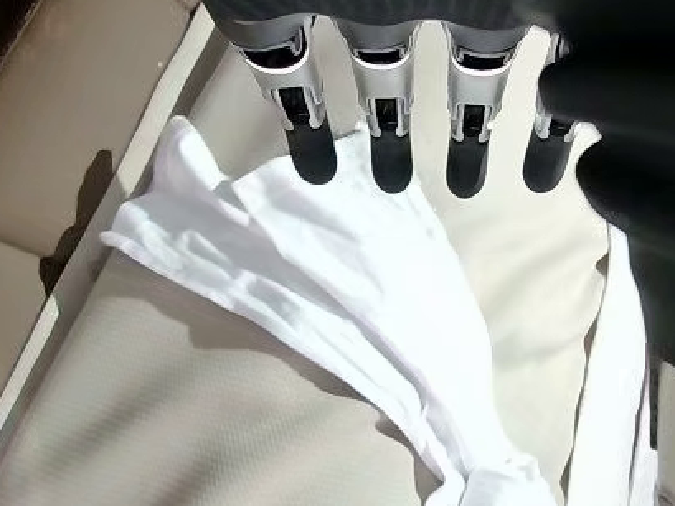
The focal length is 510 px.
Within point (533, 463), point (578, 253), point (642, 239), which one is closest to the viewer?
point (642, 239)

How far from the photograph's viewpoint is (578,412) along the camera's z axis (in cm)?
54.7

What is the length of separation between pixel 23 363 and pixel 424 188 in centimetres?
27.7

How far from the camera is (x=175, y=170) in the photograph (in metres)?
0.352

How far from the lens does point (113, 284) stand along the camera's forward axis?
13.60 inches

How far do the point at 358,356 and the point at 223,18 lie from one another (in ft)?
0.766

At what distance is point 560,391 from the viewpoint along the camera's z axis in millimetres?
497

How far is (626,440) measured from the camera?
2.397 ft

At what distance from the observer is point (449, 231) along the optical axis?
1.174 ft

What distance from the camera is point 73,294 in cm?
36.0

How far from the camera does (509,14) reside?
0.269 feet

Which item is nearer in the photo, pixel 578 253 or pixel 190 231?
pixel 190 231

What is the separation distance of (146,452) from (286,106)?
0.778 ft

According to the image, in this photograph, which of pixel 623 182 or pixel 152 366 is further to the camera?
pixel 152 366

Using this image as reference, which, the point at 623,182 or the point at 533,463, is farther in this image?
the point at 533,463

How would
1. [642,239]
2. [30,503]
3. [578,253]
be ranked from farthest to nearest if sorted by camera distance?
[578,253]
[30,503]
[642,239]

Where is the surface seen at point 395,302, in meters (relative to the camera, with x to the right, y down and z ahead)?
(0.037, 0.031, 0.319)

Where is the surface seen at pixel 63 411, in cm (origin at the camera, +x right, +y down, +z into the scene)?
(-15.6, 9.3, 32.1)

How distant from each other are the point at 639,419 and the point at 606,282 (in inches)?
14.46

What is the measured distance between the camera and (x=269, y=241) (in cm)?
32.3

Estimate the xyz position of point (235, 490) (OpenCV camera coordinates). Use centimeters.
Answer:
(-5.5, 13.1, 28.6)

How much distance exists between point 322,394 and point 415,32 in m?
0.236

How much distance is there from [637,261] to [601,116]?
0.018m
